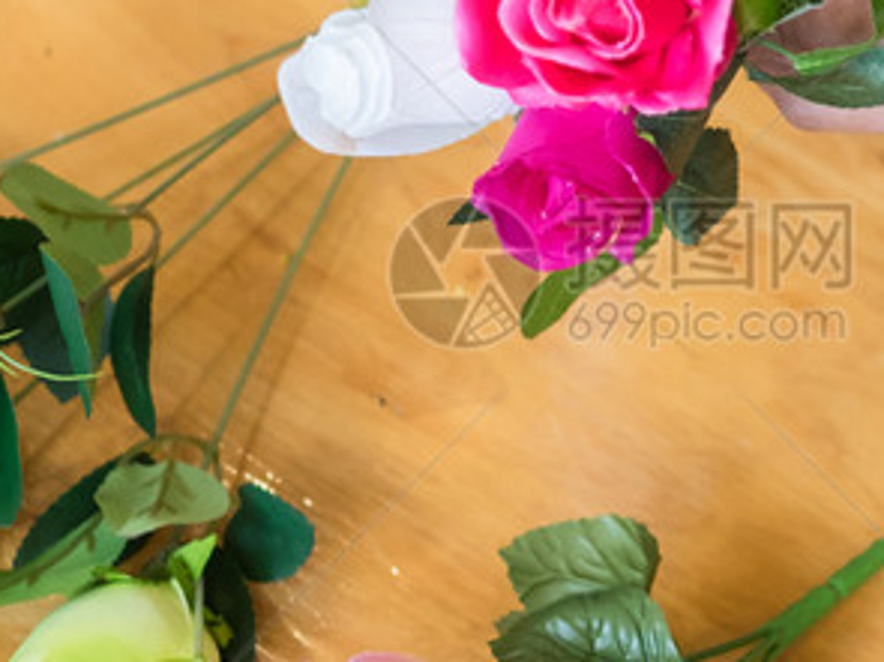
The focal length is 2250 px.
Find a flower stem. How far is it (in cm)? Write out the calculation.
Position in the image: (274, 313)
Edges: (205, 462), (343, 160)
Size in pixels = √((343 - 205)² + (462 - 160)²) = 332 px
Actual size ≈ 9.5 cm
Distance = focal length × actual size / size in pixels = 2250 × 9.5 / 332 = 64.4 cm
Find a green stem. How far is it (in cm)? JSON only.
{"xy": [130, 112], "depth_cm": 70.5}
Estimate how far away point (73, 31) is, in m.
0.726
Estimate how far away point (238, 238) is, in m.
0.697
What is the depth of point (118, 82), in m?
0.718
